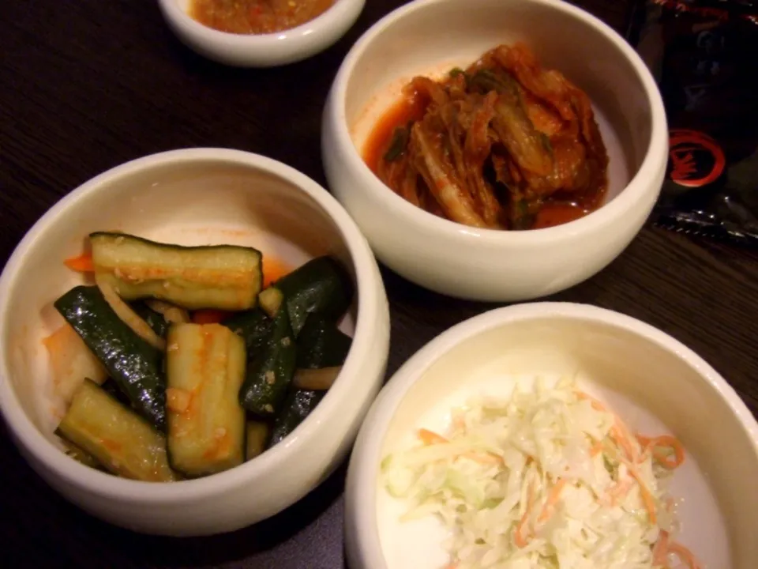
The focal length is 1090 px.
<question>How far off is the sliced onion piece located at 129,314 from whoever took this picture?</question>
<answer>27.6cm.</answer>
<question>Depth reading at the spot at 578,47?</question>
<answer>31.8cm.</answer>
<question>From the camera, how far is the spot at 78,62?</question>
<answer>35.2cm.</answer>
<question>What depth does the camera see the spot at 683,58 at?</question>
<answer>33.6cm.</answer>
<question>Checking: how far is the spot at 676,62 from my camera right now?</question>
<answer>33.5cm.</answer>
